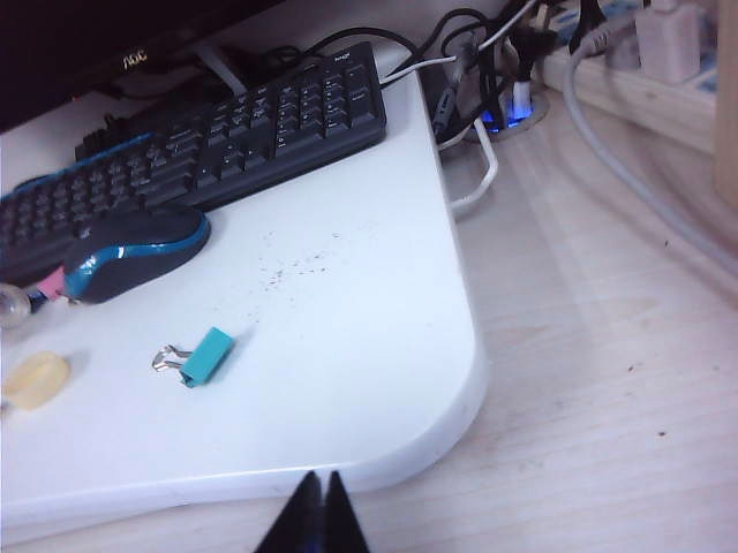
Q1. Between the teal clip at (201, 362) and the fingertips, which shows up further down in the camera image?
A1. The fingertips

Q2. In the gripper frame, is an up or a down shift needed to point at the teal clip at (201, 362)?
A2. Down

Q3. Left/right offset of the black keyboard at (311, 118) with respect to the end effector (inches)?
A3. Left by 1.7 in

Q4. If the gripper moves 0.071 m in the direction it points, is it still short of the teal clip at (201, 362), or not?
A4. Yes

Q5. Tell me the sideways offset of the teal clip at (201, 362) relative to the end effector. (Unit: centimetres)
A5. Left by 7.2 cm

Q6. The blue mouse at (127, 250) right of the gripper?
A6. No

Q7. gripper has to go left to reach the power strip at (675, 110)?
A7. No

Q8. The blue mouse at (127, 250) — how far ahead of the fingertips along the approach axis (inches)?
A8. 8.5 in

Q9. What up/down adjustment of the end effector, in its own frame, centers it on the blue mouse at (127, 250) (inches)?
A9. Down by 2.9 in

